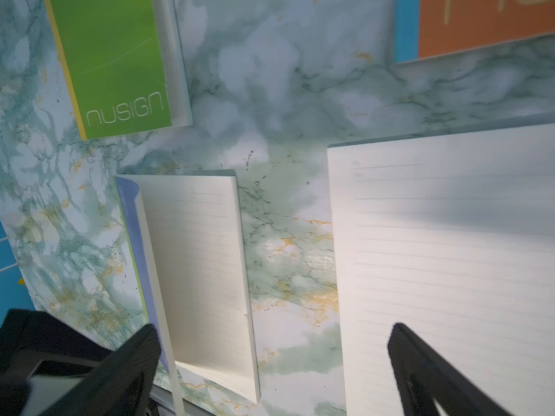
Say which is more distant from the camera: the orange notebook near (x=504, y=21) or the green notebook near (x=116, y=59). Answer: green notebook
From the viewpoint of this shot, is the point at (x=132, y=22) under 2.8 inches away? True or false? Answer: False
Depth of the point at (x=62, y=89) from the viewer? Answer in inches. Just the number. Answer: 8.9
